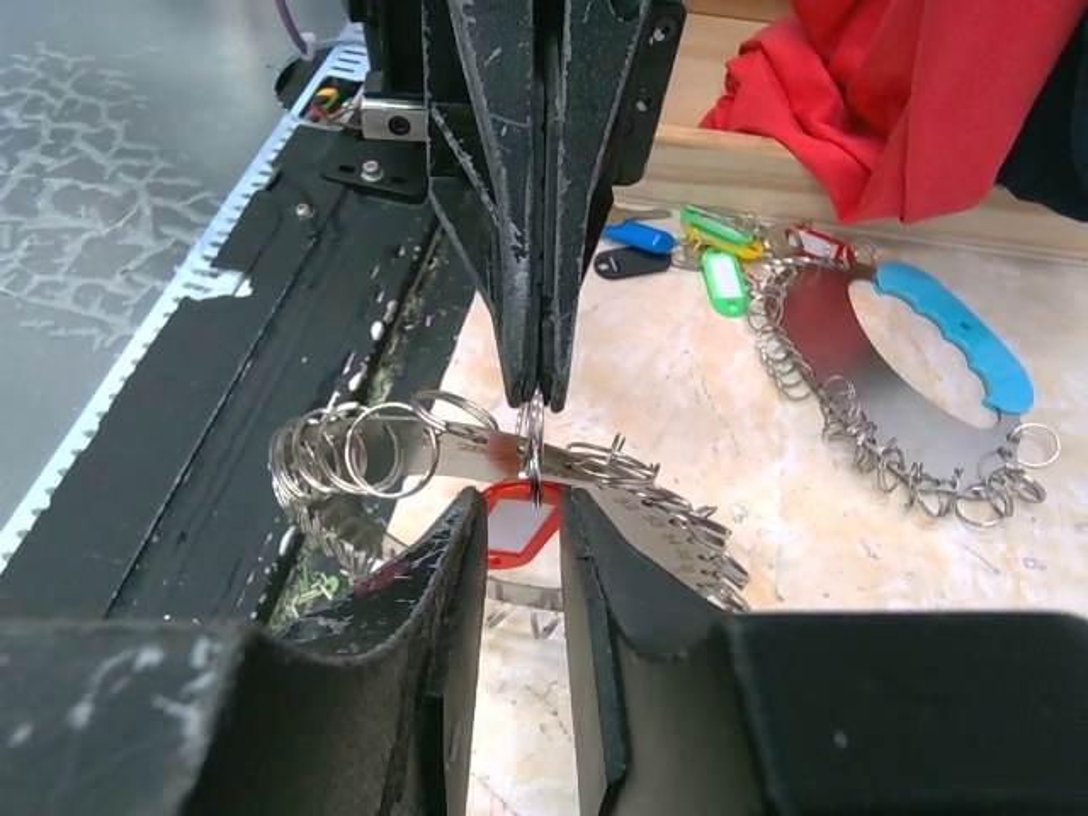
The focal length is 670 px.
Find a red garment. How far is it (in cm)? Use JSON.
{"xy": [920, 111], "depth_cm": 31.5}
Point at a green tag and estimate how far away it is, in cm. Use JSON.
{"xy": [723, 276], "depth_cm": 39.7}
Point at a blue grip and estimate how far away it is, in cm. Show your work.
Location: (1010, 395)
Edge pixels: (890, 261), (1028, 410)
Size in the image = √((1028 - 890)² + (410 - 261)²) = 203 px
True size ≈ 11.5 cm
Depth = focal length × true size / size in the image = 670 × 11.5 / 203 = 38.0 cm
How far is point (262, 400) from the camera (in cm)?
34.4
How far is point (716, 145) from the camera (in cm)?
39.0
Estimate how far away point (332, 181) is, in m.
0.42
